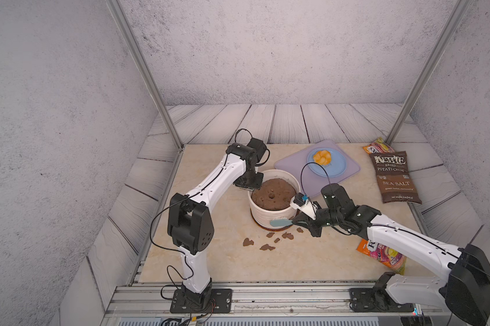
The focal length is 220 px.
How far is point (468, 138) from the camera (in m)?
0.762
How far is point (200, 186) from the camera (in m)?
0.529
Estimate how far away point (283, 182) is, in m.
0.932
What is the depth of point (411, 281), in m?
0.573
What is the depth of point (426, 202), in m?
0.974
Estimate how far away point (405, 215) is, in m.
0.956
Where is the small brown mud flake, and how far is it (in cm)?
(266, 246), 87.0 cm
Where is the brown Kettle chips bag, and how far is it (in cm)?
(390, 168), 107.3 cm
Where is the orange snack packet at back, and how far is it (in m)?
(378, 146), 1.180 m
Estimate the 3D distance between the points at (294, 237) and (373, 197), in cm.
42.0
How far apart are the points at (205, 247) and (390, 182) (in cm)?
88.2
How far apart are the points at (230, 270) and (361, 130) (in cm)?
94.8
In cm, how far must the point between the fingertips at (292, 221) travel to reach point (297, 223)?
2.2
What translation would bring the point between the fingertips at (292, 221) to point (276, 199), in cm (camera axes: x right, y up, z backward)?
-5.2, 6.0, -11.1
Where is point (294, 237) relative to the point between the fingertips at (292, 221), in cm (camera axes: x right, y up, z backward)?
2.3, -10.0, -12.5
